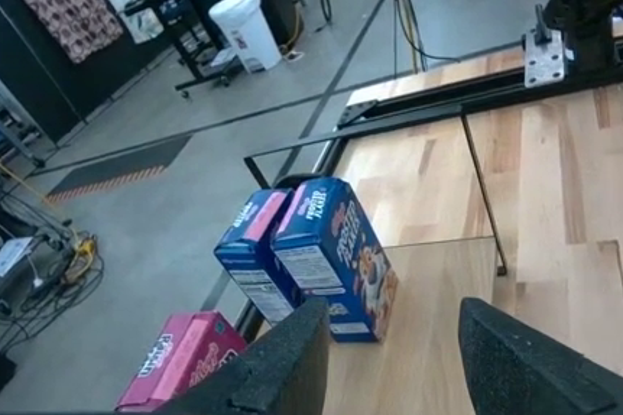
Pushing it away from the image centre, which direction does the pink box @ <198, 344> go: left or right?
(A) right (B) left
Answer:
(B) left
After mirroring the image top-to-bottom, is the pink box @ <198, 344> on the right or left side?
(A) right (B) left
Answer:
(B) left
